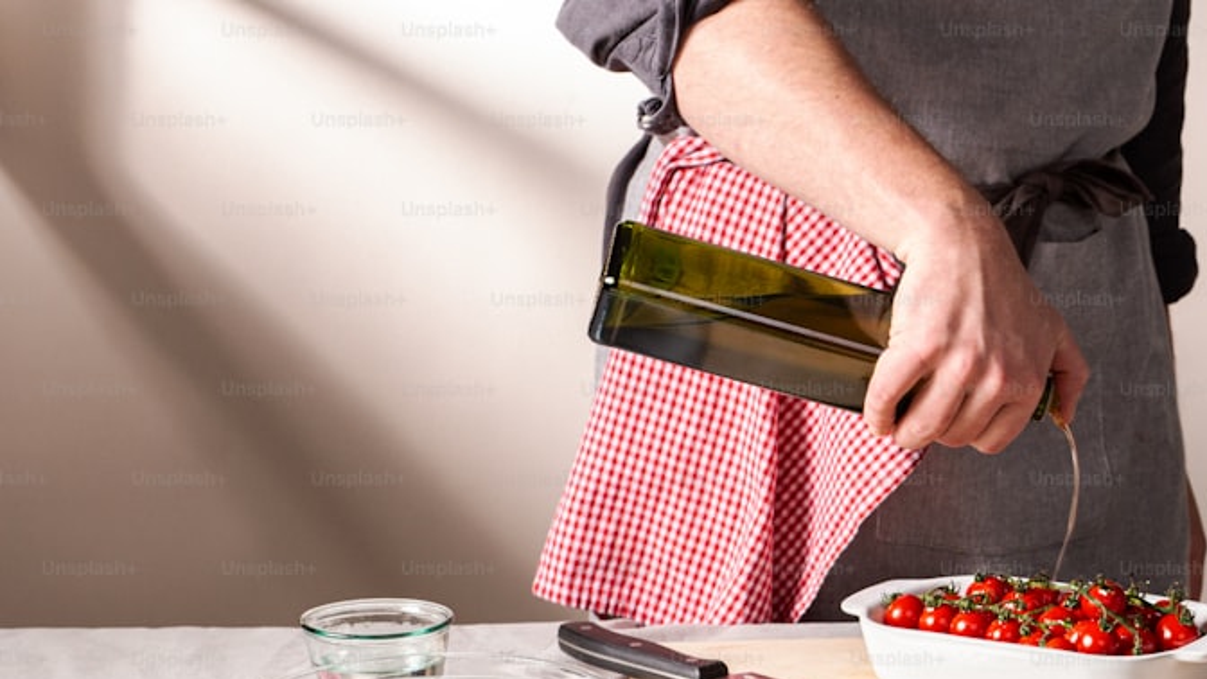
Work out how long the olive oil bottle at pixel [742, 318] is.
Answer: About 0.32 m, I think.
How wide does the olive oil bottle at pixel [742, 318] measure?
Answer: It's about 0.09 m across.
